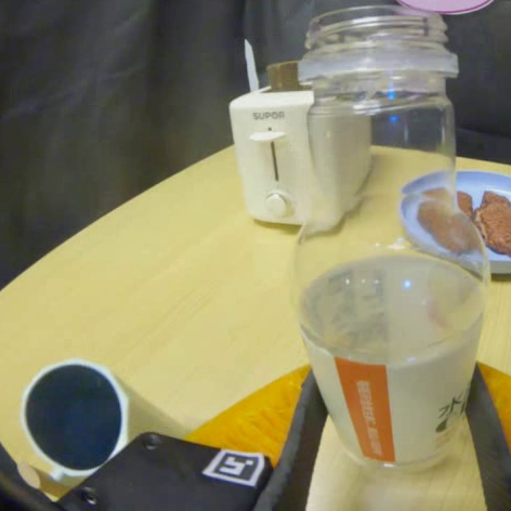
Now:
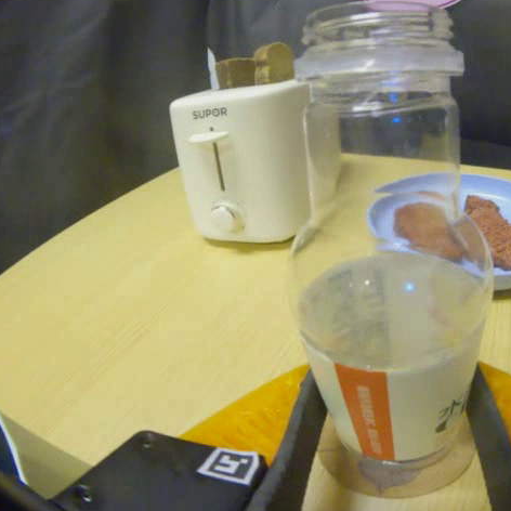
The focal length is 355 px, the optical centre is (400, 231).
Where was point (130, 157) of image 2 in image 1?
[176, 142]
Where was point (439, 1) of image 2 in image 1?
[464, 6]
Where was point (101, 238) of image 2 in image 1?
[151, 219]
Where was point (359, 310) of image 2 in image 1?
moved
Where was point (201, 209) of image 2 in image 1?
[256, 196]
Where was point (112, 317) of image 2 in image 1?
[172, 288]
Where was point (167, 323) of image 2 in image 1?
[226, 292]
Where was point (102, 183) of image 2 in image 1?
[144, 166]
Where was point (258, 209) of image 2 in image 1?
[306, 198]
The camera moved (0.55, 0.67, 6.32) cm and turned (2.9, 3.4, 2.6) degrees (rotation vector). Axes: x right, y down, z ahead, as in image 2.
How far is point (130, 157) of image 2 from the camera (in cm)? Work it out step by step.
Same point in image 1: (176, 142)
Lens distortion: too large to triangulate
Depth by eye ≈ 56.1 cm
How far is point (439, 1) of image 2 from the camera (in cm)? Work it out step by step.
Same point in image 1: (464, 6)
Lens distortion: too large to triangulate
Depth by eye ≈ 53.0 cm
